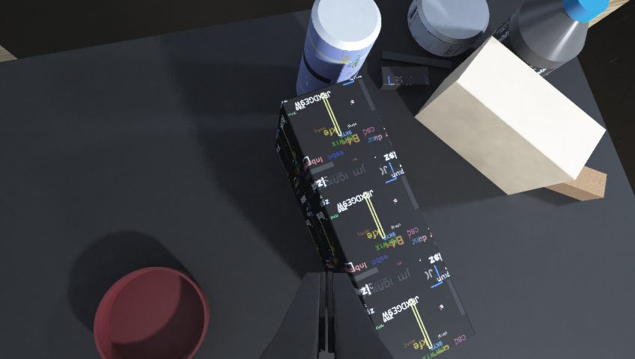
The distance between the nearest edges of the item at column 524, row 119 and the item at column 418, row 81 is 1 centimetre.
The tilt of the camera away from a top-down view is 14°.
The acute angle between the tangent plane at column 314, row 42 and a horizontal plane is 90°.
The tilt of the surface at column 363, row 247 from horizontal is 0°.
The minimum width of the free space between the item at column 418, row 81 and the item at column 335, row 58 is 4 centimetres.
